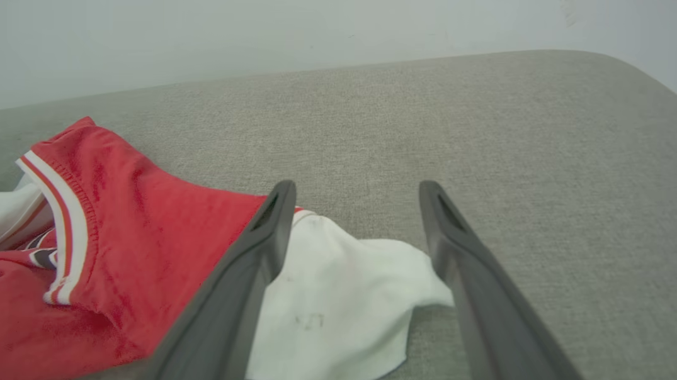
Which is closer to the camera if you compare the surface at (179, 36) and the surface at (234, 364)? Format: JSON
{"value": "surface at (234, 364)"}
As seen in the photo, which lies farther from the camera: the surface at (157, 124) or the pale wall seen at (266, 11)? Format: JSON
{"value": "pale wall seen at (266, 11)"}
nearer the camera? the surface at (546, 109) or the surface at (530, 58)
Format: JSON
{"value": "surface at (546, 109)"}
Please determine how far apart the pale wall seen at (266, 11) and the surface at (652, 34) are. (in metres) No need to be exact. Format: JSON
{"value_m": 0.67}
